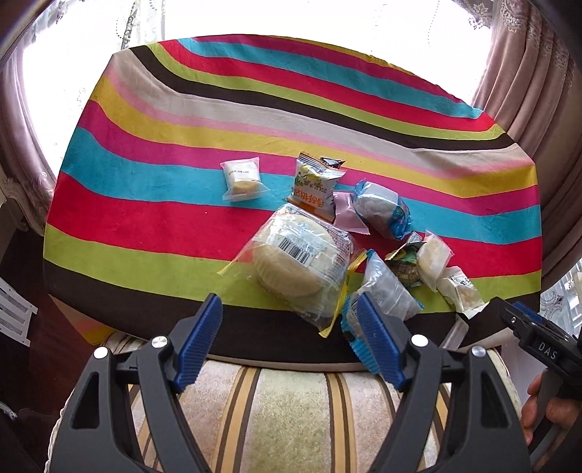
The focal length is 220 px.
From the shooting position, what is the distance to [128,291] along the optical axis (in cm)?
16.8

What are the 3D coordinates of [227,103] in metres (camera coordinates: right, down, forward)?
(-0.114, -0.245, 0.340)

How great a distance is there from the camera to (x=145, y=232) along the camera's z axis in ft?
0.679

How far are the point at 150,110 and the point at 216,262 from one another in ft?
0.973

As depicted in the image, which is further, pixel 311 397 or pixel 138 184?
pixel 138 184

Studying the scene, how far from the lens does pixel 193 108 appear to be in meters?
0.316

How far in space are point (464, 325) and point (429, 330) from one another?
0.046m

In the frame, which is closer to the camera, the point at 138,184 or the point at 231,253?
the point at 231,253

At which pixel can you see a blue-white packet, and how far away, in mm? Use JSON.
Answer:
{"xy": [382, 211], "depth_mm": 219}

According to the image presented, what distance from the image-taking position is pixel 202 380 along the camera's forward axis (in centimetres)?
12.8

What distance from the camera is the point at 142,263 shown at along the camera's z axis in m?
0.187

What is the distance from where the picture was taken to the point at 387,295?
0.505 ft

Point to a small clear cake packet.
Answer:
(242,177)

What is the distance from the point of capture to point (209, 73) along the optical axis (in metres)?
0.351

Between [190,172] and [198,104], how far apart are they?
0.163m

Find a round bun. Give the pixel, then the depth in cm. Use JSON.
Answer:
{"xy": [302, 261], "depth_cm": 16.6}

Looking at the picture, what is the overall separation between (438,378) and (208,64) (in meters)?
0.574

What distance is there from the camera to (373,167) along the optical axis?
1.096ft

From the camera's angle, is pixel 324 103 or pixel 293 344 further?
pixel 324 103

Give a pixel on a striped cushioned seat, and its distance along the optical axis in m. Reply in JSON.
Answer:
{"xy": [291, 411], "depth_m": 0.115}

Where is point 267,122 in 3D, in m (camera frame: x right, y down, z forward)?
(-0.039, -0.197, 0.342)

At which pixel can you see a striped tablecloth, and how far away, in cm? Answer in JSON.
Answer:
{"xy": [153, 203], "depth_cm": 22.9}
